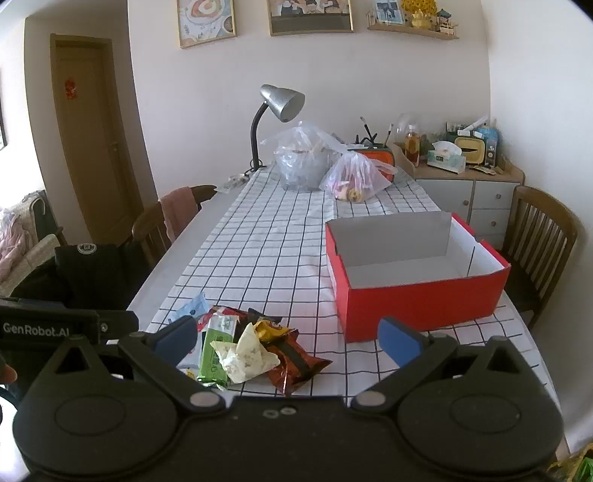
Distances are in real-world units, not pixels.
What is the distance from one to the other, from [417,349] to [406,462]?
5.5 cm

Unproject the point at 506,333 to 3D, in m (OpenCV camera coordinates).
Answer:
(0.351, 0.150, 0.353)

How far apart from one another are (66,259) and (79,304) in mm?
155

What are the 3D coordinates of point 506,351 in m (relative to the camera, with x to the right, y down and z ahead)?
(0.067, 0.034, 0.065)

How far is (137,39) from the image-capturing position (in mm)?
997

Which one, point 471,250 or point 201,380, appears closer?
point 201,380

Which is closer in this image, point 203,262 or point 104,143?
point 203,262

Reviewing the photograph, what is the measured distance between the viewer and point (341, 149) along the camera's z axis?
0.841 m

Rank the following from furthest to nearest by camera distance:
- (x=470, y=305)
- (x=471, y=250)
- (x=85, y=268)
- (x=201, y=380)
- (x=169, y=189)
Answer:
(x=169, y=189) → (x=85, y=268) → (x=471, y=250) → (x=470, y=305) → (x=201, y=380)

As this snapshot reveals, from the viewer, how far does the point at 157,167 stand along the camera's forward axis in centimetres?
135.8

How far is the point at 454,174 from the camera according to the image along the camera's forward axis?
1029mm

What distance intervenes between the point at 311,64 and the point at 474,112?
868 millimetres

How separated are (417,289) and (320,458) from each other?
0.346 meters

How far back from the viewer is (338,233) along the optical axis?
0.538 metres

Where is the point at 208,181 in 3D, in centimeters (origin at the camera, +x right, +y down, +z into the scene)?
(-45.5, -31.2, 138.8)

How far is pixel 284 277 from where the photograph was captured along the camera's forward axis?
56.1 cm

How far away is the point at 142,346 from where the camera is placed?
72 millimetres

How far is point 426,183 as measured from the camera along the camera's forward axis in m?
1.014

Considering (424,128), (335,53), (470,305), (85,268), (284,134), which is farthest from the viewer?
(424,128)

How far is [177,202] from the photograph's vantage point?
104.4 centimetres

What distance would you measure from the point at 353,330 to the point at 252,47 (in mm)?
1262

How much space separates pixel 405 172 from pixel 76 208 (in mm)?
2324

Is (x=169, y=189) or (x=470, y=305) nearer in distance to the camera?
(x=470, y=305)
